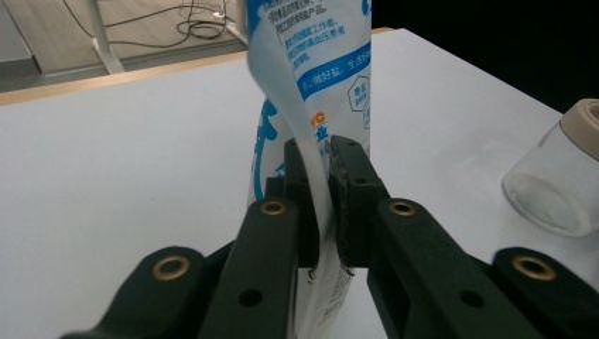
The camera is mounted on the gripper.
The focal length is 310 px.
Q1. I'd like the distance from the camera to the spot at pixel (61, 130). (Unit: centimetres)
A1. 25.2 cm.

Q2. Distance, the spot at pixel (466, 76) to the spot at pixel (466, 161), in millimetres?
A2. 218 mm.

